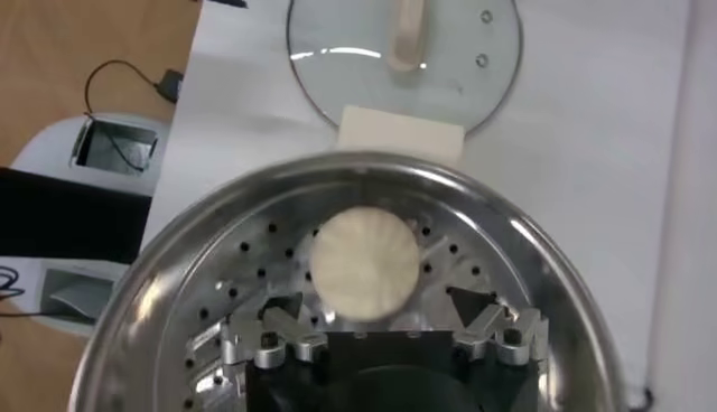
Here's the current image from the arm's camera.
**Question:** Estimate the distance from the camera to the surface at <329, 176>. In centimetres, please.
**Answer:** 22.6 centimeters

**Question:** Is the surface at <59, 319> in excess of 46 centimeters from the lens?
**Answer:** Yes

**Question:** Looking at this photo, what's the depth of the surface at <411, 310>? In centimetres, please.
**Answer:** 27.6 centimeters

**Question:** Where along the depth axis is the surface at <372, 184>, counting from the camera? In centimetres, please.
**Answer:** 23.6 centimeters

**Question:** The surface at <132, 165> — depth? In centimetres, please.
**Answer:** 98.7 centimeters

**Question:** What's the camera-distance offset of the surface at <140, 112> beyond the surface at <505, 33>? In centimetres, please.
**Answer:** 74.6 centimeters

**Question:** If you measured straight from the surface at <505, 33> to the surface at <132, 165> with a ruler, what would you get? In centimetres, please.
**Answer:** 96.6 centimeters

